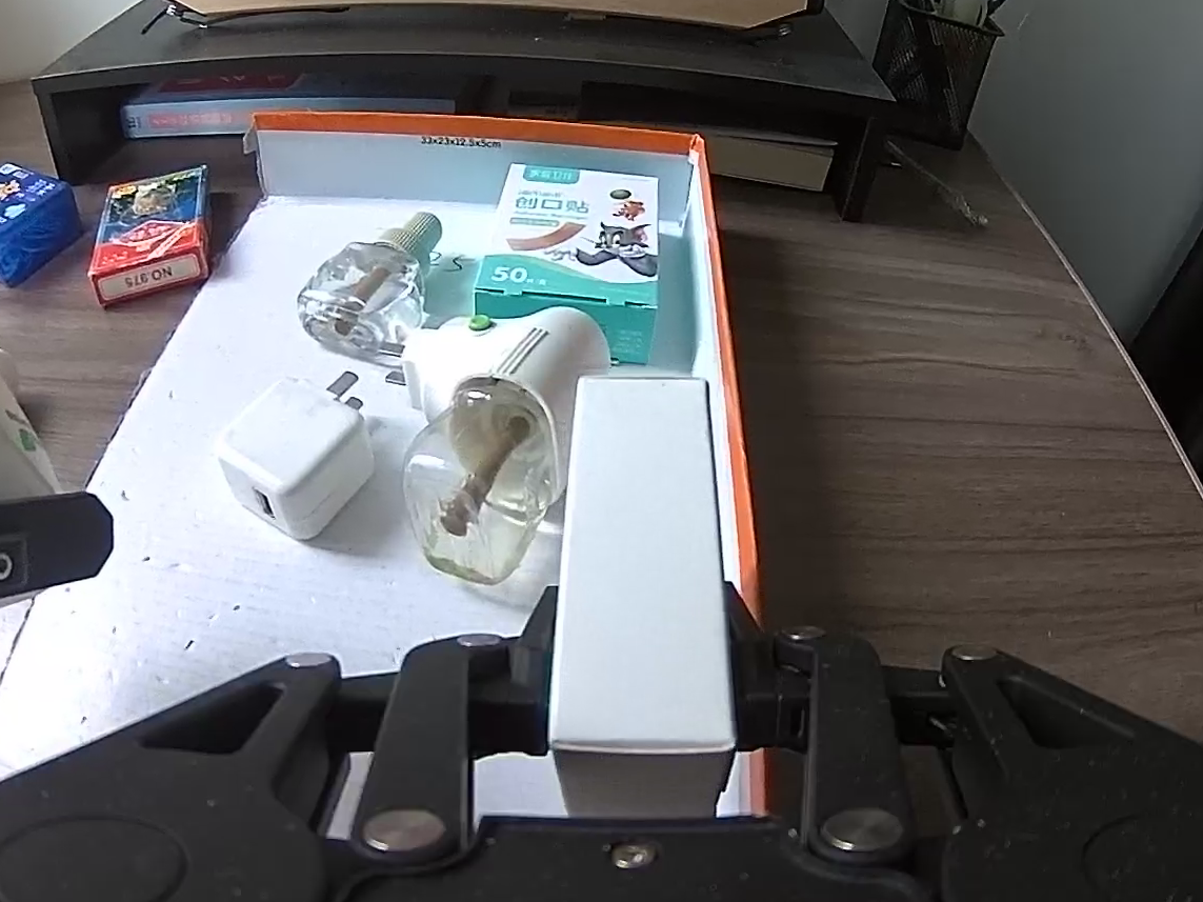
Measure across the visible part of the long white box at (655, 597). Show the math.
Actual size: about 2.2 cm
Opposite edges: (558, 597), (722, 597)
Size in the image = 722 - 558 = 164 px
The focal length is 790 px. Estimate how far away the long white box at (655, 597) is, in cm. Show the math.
Depth = focal length * actual size / size in the image = 790 * 2.2 / 164 = 10.6 cm
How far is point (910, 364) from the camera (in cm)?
33.7
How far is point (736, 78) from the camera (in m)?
0.359
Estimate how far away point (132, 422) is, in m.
0.260
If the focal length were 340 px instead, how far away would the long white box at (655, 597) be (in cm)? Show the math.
Depth = focal length * actual size / size in the image = 340 * 2.2 / 164 = 4.6 cm
